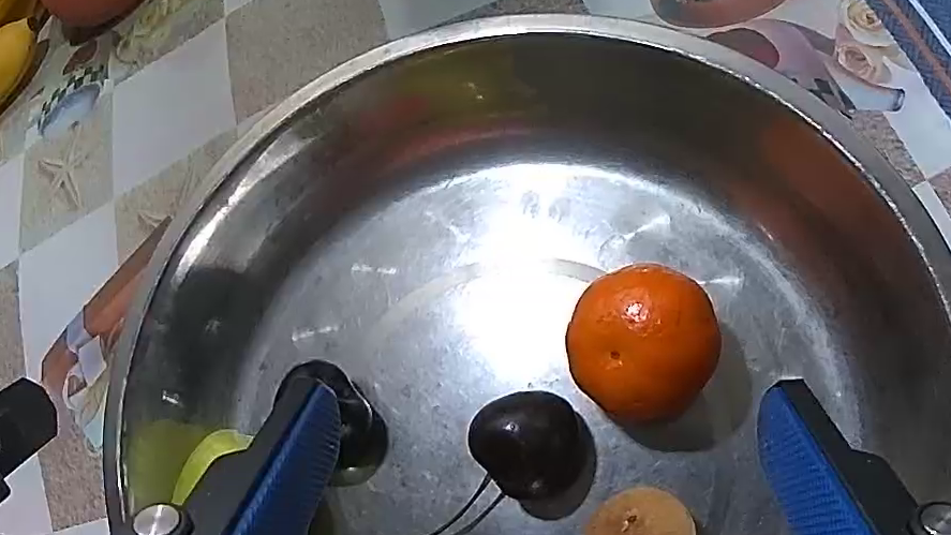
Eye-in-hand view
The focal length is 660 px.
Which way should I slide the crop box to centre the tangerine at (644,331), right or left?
right
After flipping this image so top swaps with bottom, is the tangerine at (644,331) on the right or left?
right
